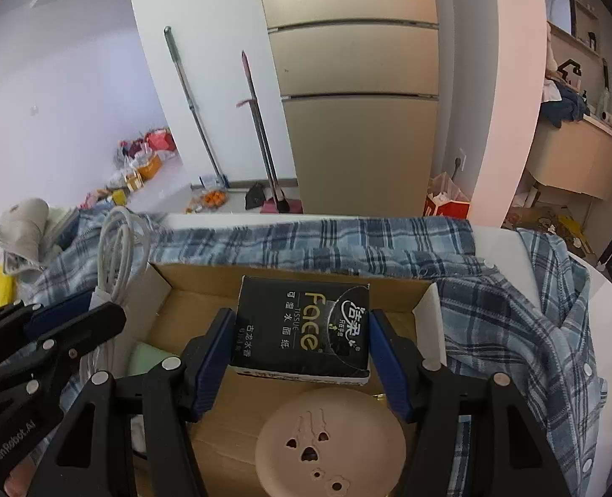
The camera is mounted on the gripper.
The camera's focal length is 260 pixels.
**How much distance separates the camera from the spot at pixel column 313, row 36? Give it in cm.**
That's 58.5 cm.

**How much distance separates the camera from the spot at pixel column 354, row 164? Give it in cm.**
That's 91.0 cm.

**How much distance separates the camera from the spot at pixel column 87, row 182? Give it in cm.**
That's 188.6 cm.

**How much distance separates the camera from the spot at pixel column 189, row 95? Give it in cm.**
That's 123.1 cm.

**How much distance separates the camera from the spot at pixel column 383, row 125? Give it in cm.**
That's 76.5 cm.

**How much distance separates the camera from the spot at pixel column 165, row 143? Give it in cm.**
That's 234.4 cm.

